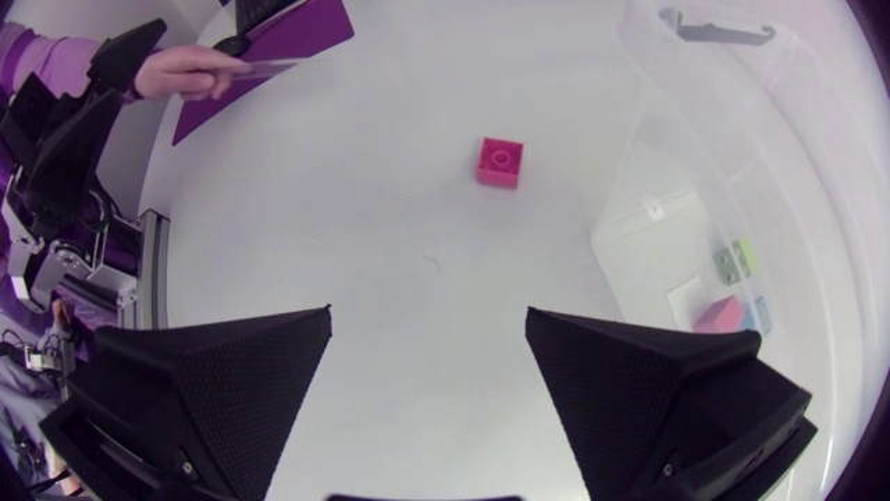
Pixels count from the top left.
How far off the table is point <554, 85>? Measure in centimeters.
0.0 cm
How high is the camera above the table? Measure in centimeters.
22.2 cm
